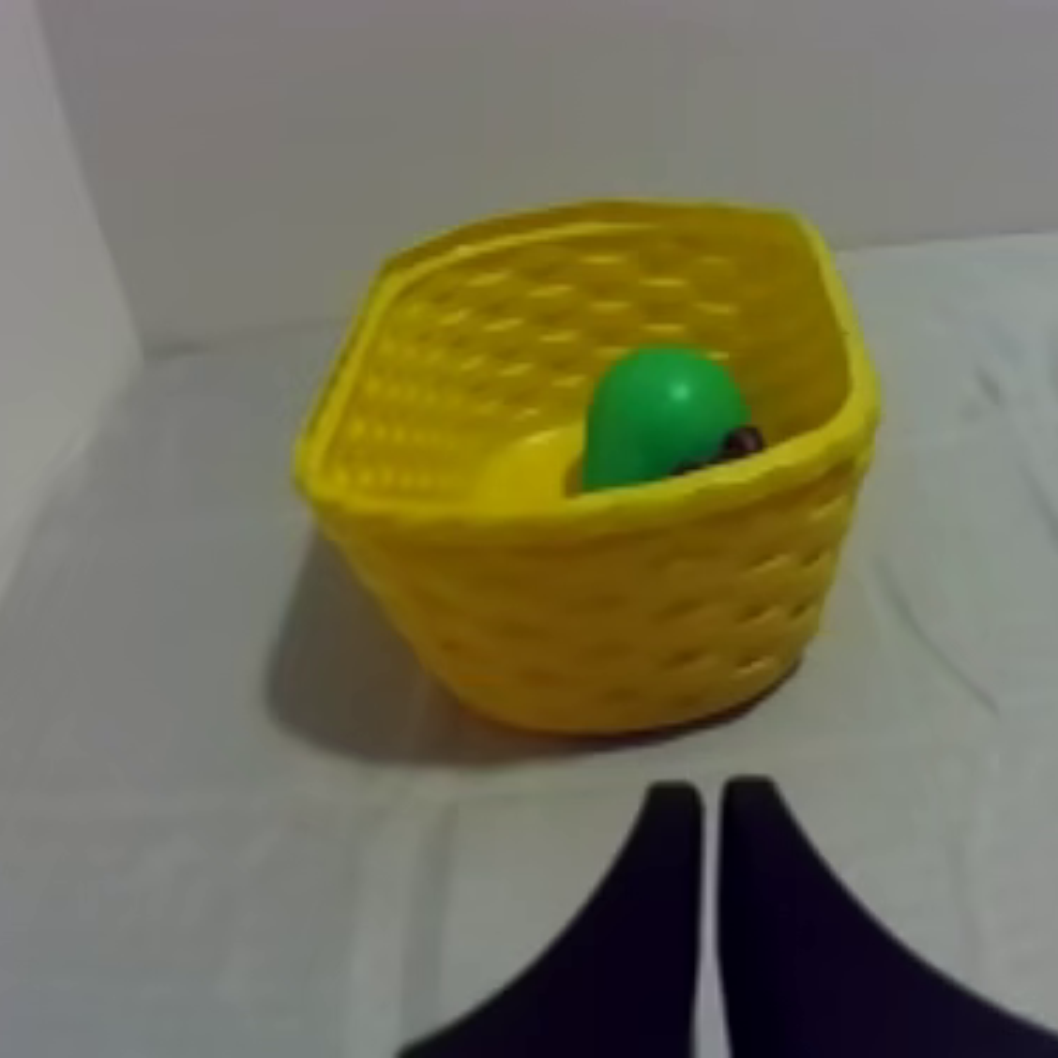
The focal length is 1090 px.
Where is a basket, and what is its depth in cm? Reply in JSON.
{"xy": [595, 538], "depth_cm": 30.7}
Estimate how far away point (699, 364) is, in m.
0.43
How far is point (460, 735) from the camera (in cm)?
38.8
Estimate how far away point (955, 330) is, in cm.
58.4
